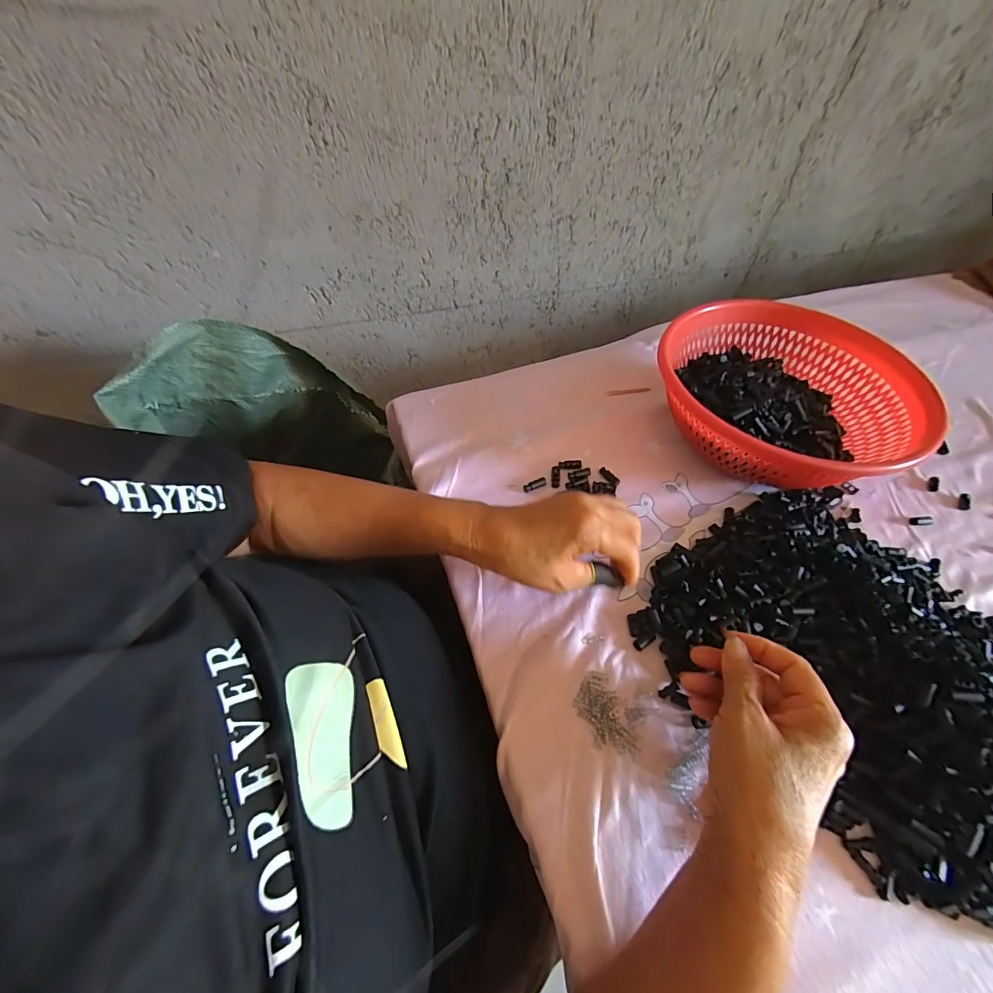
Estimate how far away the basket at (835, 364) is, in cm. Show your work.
Edges: (666, 403), (945, 403)
Real size ≈ 30.5 cm
Apparent size = 945 - 666 = 279 px
Focal length ≈ 430 px
Depth = focal length · real size / apparent size = 430 · 30.5 / 279 = 47.0 cm
